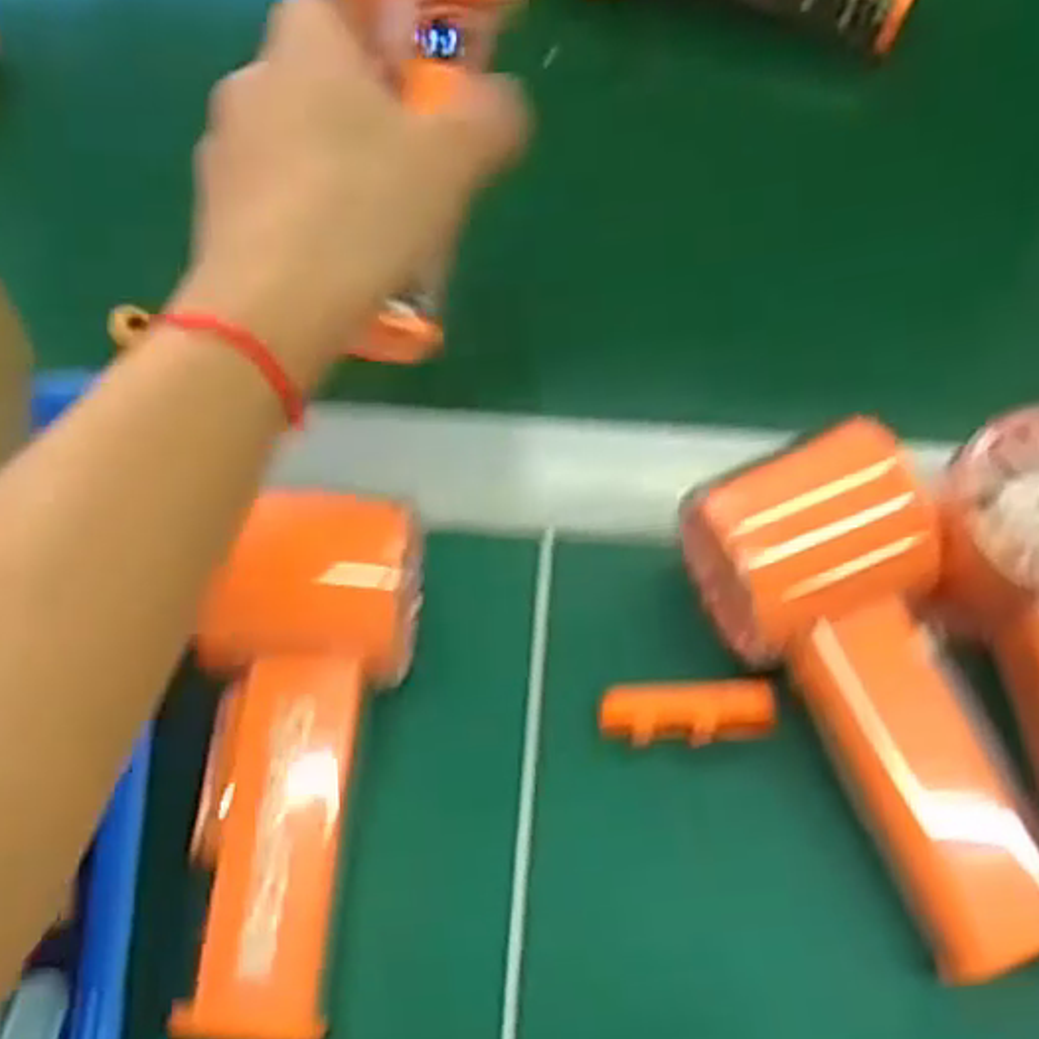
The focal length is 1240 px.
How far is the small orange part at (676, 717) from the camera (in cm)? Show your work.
Opposite edges: (597, 719), (777, 710)
True size ≈ 5.5 cm
Apparent size = sqrt((777 - 597)^2 + (719 - 710)^2) = 180 px
Distance from the camera = focal length * true size / apparent size = 1240 * 5.5 / 180 = 37.9 cm
